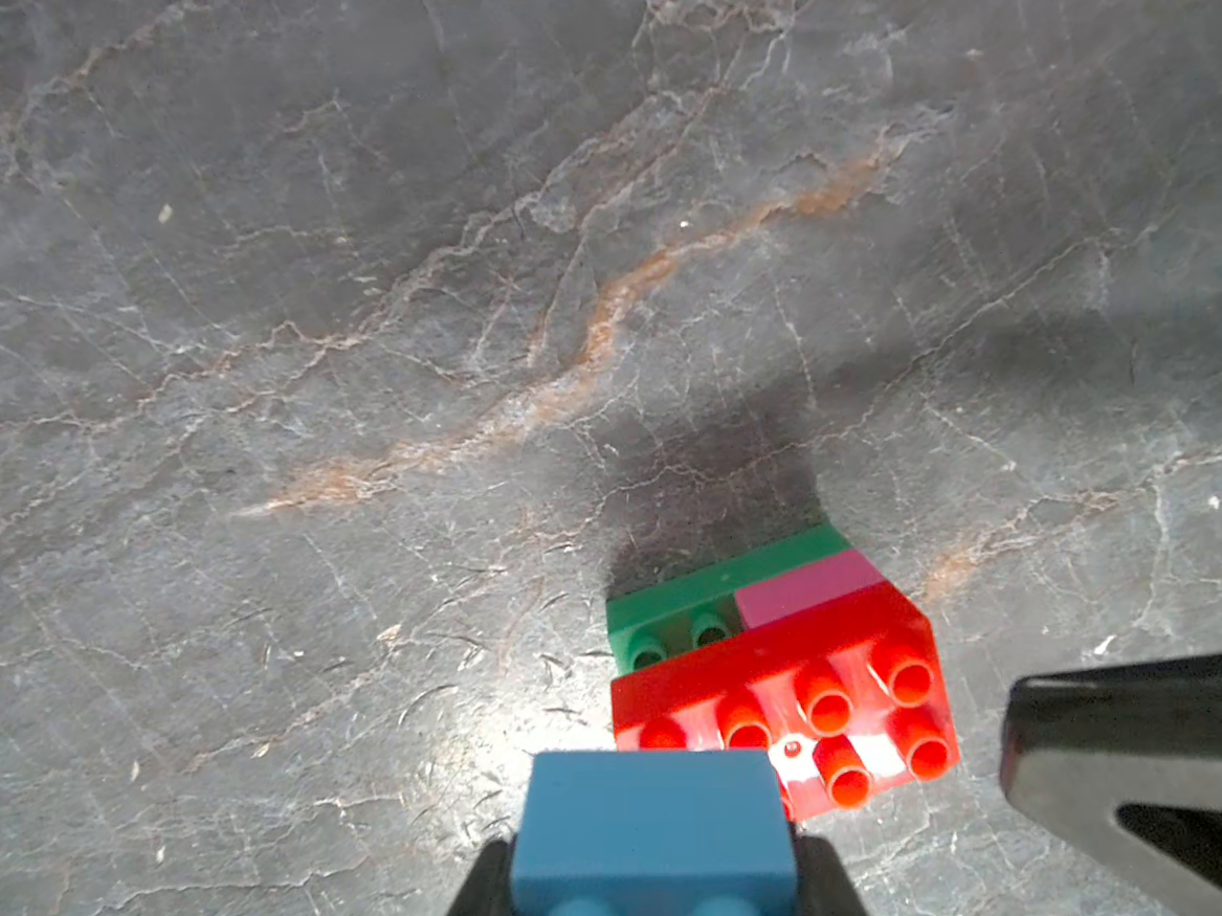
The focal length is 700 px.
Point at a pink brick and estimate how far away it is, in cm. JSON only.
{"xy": [828, 579], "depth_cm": 16.4}
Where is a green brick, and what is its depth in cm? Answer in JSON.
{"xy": [661, 619], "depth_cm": 17.3}
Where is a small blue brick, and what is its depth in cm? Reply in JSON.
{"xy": [653, 863], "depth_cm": 8.3}
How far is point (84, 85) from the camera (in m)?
0.147
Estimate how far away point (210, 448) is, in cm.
16.7
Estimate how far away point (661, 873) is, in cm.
8.1
